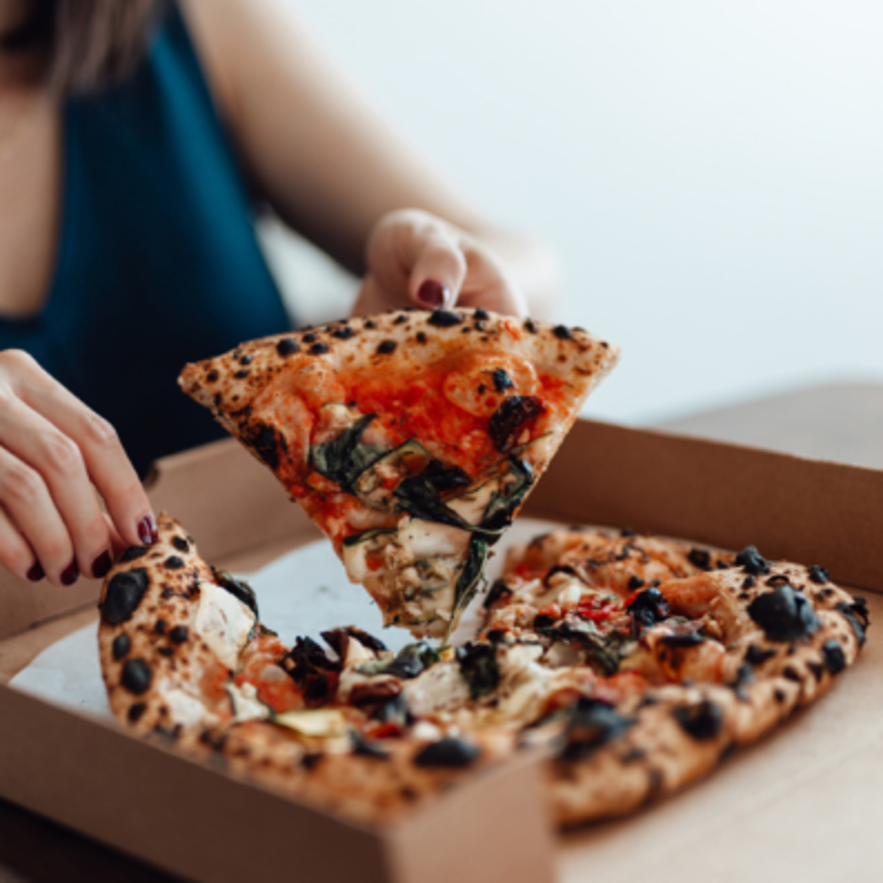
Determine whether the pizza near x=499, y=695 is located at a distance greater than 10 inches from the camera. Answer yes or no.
yes

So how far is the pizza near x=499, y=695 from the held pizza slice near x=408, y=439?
5.2 inches

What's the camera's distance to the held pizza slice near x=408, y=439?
26.5 inches

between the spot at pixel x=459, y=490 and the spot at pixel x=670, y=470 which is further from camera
the spot at pixel x=670, y=470

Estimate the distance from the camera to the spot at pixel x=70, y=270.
37.9 inches

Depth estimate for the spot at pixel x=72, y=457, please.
24.1 inches

